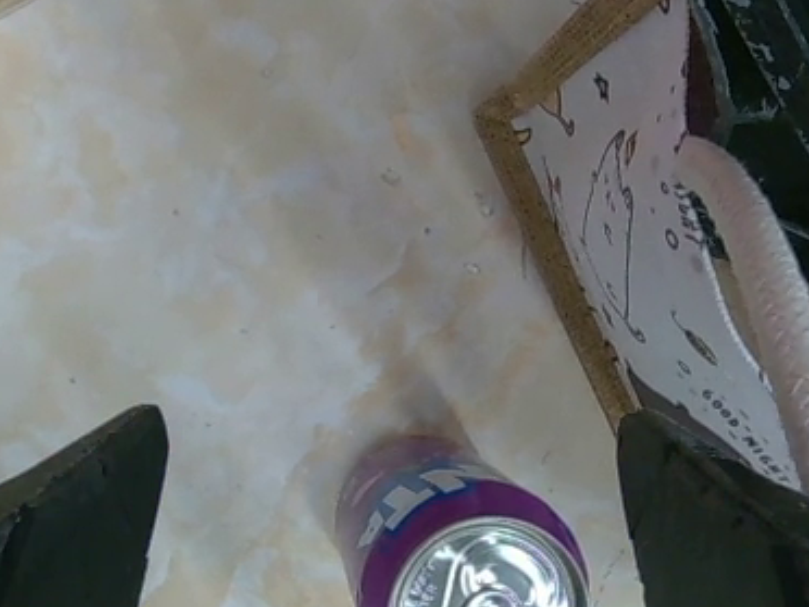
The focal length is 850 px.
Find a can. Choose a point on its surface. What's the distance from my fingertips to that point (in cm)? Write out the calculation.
Where the fingertips would meet: at (392, 433), depth ~ 14.9 cm
Can: at (466, 571), depth ~ 21.8 cm
Forward = object depth - fingertip depth = 21.8 - 14.9 = 6.9 cm
Right of the fingertips ~ 1.9 cm
Down from the fingertips ~ 4.5 cm
Distance = sqrt(forward**2 + right**2 + down**2) = sqrt(6.9**2 + 1.9**2 + 4.5**2) = 8.5 cm
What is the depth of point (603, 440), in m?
0.343
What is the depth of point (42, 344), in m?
0.312
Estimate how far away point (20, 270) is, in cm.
31.1
